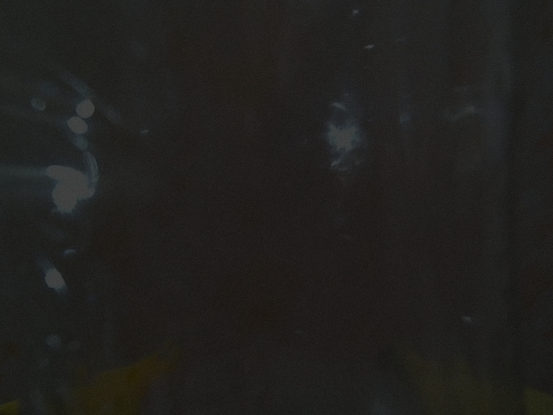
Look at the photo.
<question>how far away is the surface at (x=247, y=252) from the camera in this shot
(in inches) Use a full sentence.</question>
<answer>The depth of the surface at (x=247, y=252) is 4.6 in.</answer>
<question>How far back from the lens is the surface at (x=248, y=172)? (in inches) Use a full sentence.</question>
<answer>The depth of the surface at (x=248, y=172) is 4.6 in.</answer>
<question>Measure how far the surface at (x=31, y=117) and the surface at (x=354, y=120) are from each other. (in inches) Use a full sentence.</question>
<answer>A straight line from the surface at (x=31, y=117) to the surface at (x=354, y=120) would be 3.9 in long.</answer>
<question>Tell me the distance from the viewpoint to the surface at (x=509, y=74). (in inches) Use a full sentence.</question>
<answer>From the viewpoint of this photo, the surface at (x=509, y=74) is 8.4 in away.</answer>
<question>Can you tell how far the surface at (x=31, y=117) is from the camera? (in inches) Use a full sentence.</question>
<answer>From where the picture was taken, the surface at (x=31, y=117) is about 4.7 in away.</answer>
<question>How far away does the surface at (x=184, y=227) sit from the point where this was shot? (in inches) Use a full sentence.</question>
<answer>The camera is separated from the surface at (x=184, y=227) by 4.5 in.</answer>
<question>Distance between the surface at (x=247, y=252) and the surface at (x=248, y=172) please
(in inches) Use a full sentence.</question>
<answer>The 3D distance between the surface at (x=247, y=252) and the surface at (x=248, y=172) comes to 0.9 in.</answer>
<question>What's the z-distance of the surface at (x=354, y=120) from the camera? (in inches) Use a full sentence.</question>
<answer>The z-distance from the camera to the surface at (x=354, y=120) is 4.9 in.</answer>
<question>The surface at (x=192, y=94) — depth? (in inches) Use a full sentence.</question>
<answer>The camera sees the surface at (x=192, y=94) at a depth of 4.6 in.</answer>
